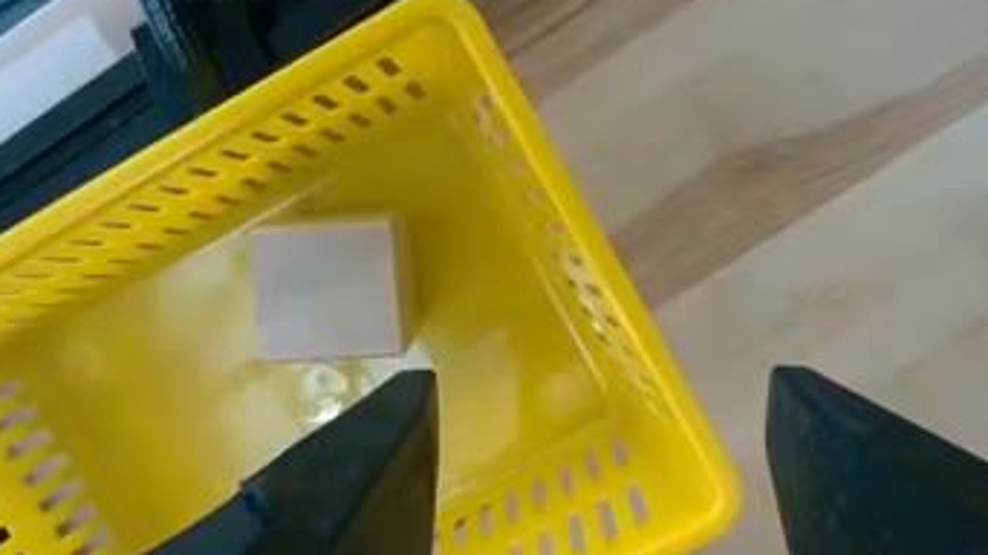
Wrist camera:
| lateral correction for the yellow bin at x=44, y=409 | left |
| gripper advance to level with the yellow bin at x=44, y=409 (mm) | 98 |
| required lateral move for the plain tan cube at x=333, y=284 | left |
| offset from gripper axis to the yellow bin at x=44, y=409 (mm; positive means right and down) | (-125, 54) |
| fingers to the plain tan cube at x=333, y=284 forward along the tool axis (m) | 0.084 |
